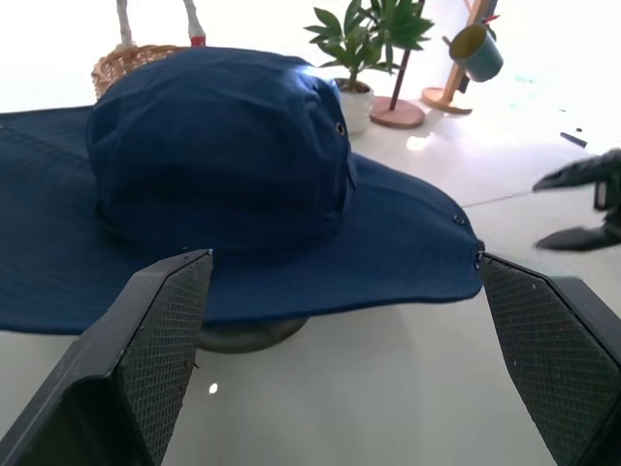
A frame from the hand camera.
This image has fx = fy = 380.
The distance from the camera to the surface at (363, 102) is 626 millimeters.
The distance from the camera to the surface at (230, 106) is 185 millimeters.
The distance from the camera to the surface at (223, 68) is 199 millimeters.
